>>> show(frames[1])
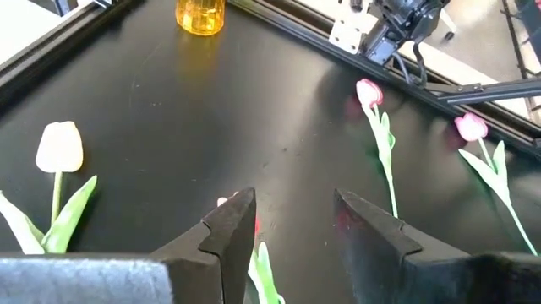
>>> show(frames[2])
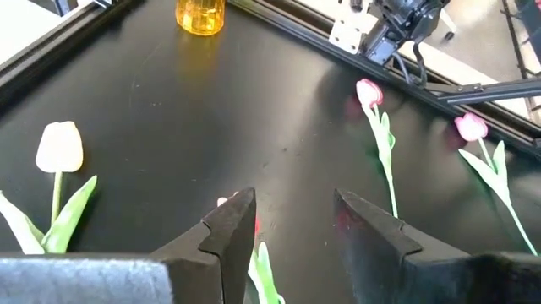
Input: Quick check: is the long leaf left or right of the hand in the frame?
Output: left
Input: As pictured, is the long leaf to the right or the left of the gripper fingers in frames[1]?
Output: left
